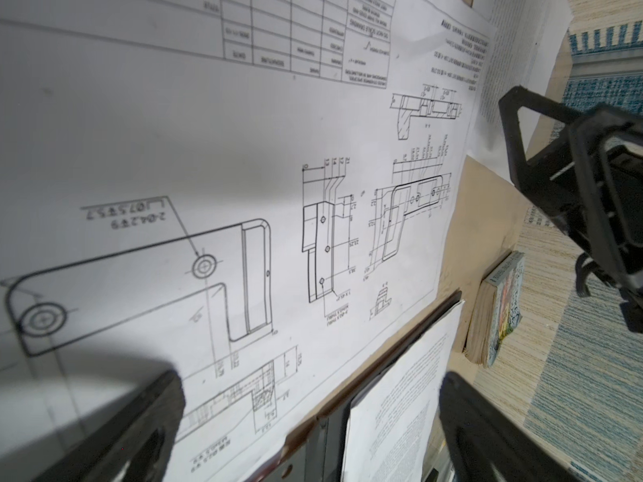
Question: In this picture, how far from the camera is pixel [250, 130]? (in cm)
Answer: 8.6 cm

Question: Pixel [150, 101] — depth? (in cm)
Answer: 6.5 cm

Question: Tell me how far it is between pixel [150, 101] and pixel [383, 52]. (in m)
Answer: 0.099 m

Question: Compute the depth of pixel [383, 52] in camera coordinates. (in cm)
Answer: 11.8 cm

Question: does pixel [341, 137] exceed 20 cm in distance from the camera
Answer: no

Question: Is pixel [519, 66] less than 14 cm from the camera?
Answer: no

